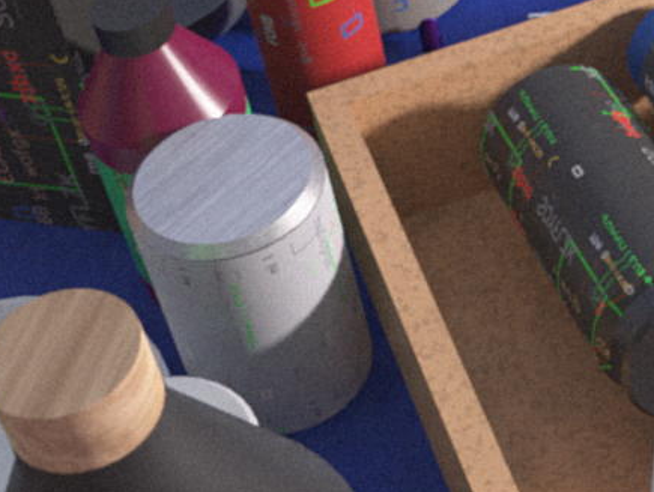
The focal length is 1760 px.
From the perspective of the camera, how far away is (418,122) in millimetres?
721

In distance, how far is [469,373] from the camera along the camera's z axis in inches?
27.20

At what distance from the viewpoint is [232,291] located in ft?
2.053

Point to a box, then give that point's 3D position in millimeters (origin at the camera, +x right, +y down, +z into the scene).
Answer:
(0, 26), at (-130, -87, 709)

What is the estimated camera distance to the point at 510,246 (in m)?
0.734

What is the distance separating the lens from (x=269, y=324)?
2.101 ft

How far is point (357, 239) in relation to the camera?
70.4 centimetres

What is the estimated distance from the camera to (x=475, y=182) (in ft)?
2.470

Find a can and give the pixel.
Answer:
[253,267]

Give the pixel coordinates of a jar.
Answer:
(629,244)

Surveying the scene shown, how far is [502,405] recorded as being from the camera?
677mm
